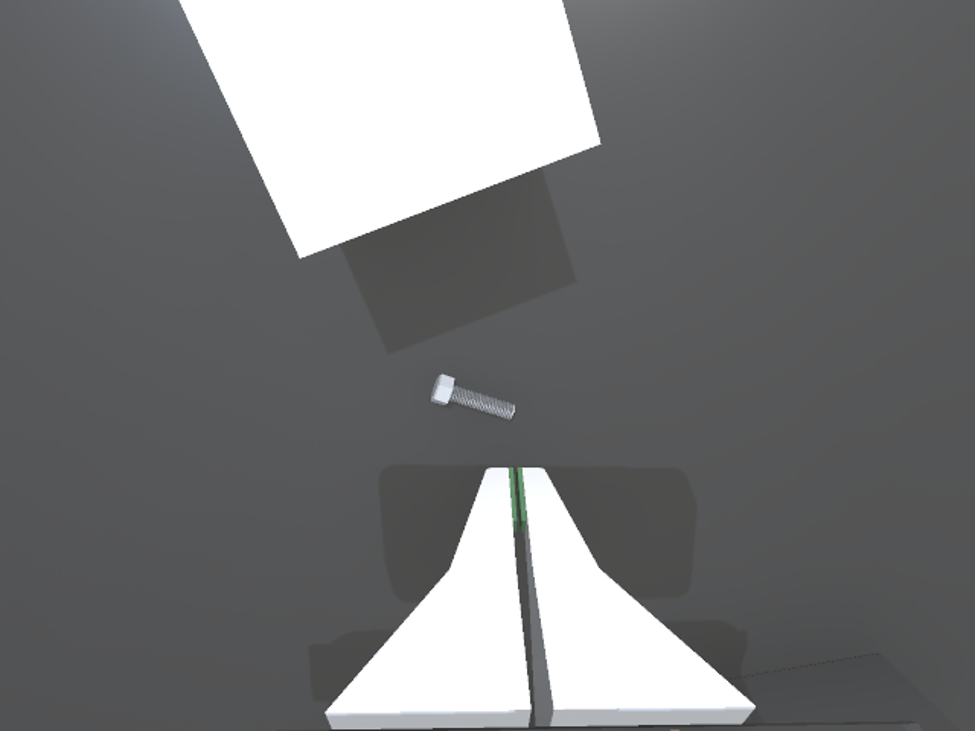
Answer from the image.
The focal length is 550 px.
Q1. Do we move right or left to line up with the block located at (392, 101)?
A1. Left, judging by the image.

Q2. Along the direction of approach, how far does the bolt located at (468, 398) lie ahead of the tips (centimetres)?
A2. Roughly 0.7 centimetres.

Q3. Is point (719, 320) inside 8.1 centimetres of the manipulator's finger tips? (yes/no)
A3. Yes

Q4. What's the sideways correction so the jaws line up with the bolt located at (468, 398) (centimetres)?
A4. About 1.1 centimetres left, I think.

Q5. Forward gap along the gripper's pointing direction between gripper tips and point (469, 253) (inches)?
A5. Point (469, 253) is 0.9 inches ahead.

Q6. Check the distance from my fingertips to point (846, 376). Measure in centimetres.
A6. That's about 9.2 centimetres.

